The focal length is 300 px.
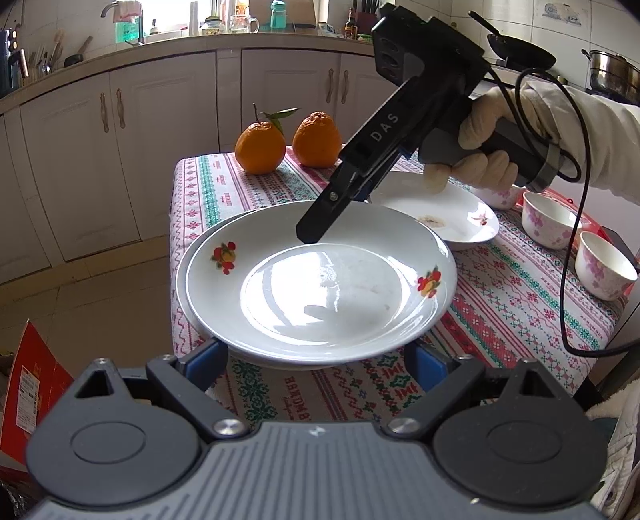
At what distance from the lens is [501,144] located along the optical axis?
0.595 feet

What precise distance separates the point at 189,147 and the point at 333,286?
3.207ft

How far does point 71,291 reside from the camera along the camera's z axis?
93.5 centimetres

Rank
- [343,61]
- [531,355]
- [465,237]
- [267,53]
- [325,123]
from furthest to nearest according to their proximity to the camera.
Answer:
[343,61], [267,53], [325,123], [465,237], [531,355]

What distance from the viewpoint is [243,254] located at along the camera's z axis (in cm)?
20.9

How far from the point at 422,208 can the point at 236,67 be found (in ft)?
2.80

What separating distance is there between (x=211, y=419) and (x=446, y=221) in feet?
1.21

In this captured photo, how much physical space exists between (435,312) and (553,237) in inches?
12.66

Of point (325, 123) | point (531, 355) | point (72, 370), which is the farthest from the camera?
point (72, 370)

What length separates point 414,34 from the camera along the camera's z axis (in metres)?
0.15

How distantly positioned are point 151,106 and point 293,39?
1.754ft

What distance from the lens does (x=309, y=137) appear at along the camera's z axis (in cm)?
43.2

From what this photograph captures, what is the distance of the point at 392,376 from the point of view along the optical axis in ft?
0.61

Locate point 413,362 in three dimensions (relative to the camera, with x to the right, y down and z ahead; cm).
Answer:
(4.2, 4.1, 12.2)

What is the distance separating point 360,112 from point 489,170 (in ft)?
3.63

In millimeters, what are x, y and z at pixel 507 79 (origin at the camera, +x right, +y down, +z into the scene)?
(611, -609, 665)

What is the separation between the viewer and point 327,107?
105.6 cm

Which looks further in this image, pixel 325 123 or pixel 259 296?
pixel 325 123

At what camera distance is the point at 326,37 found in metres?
0.84

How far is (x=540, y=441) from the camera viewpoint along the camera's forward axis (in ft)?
0.15

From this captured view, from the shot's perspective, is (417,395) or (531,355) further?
(531,355)

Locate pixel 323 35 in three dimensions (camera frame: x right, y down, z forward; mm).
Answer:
(34, -1196, 1179)
